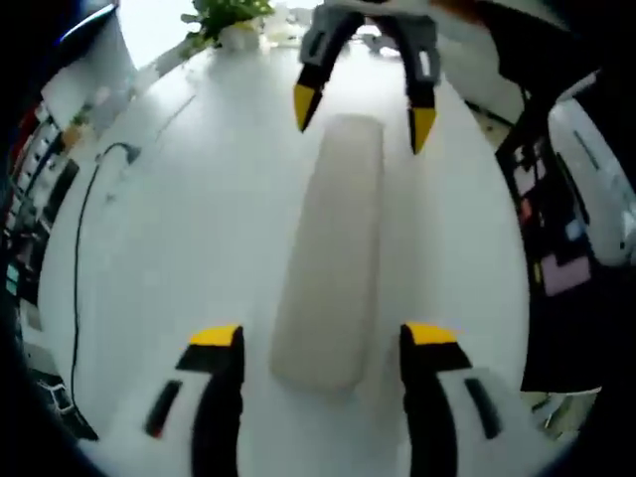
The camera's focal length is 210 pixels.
The point at 263,395 has a depth from the camera of 0.111 m.
Of the point at 405,99 and the point at 293,291, the more remote from the camera is the point at 405,99.
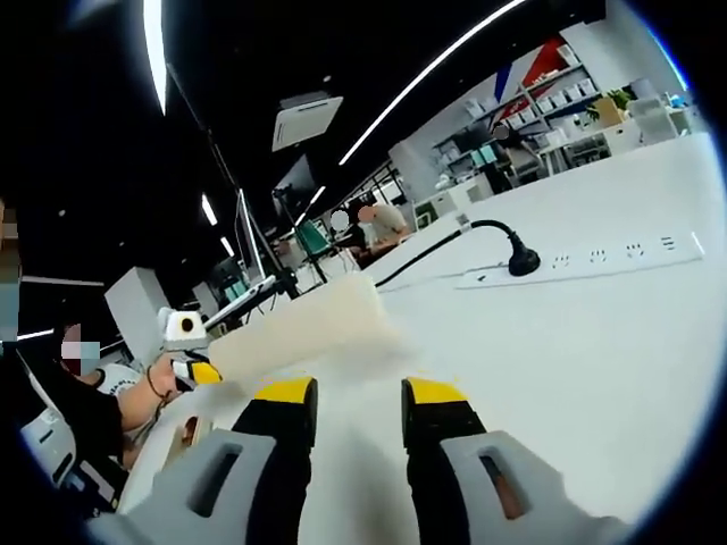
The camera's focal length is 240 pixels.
The point at 456,334 has a depth from the camera of 0.190 m.
Of the point at 403,260 and the point at 395,186, the more remote from the camera is the point at 395,186.
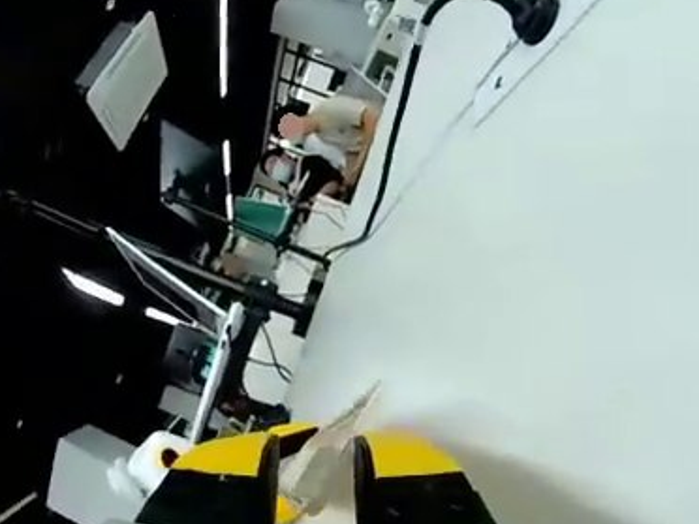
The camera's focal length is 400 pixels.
The point at 61,464 has a depth from the camera of 3.098 m.
Of the point at 376,427 and the point at 292,77, the more remote from the camera is the point at 292,77.
